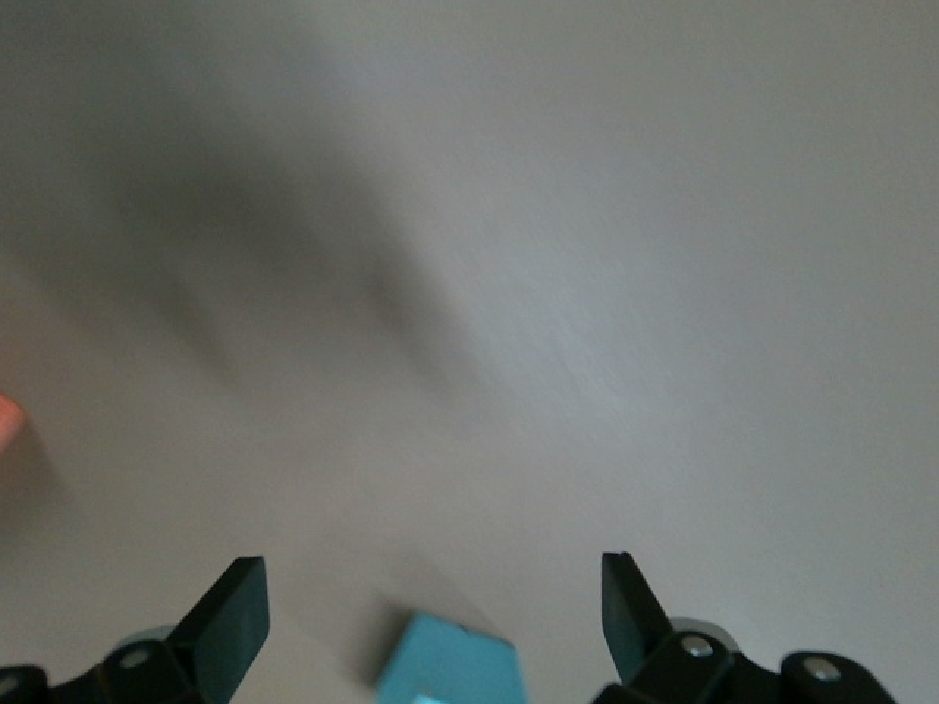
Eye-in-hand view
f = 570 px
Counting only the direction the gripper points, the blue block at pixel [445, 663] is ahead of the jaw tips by 10.6 cm.
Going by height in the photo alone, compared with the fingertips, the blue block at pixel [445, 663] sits lower.
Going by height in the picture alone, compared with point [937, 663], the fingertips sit higher.
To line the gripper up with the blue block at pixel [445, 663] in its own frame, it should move 0.2 cm left and 10.8 cm down.
